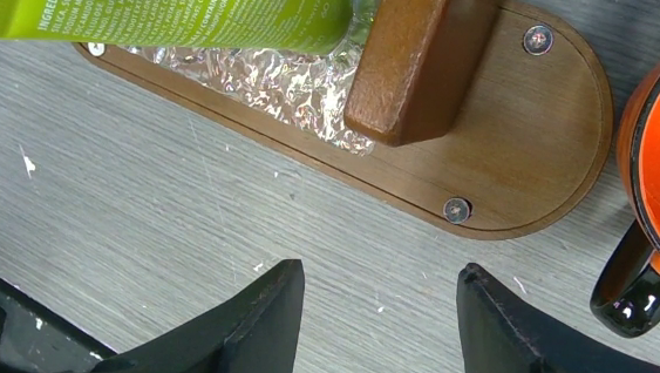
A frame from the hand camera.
Prompt: I'm trying to figure out if pixel (206, 168) or pixel (435, 76) is closer to the camera. Which? Answer in JSON.
Response: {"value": "pixel (435, 76)"}

Prompt: What's the depth of pixel (607, 127) in this frame in inches? Answer in JSON.
Response: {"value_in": 7.5}

Prompt: How far away does pixel (244, 94) sit from the point where this was shot in inches? Answer in JSON.
Response: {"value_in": 7.2}

Prompt: Estimate depth: pixel (143, 296). [inches] Answer in JSON.
Response: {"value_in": 13.8}

Prompt: Can you tell how far pixel (440, 144) is from the camera in inches? Answer in JSON.
Response: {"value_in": 8.7}

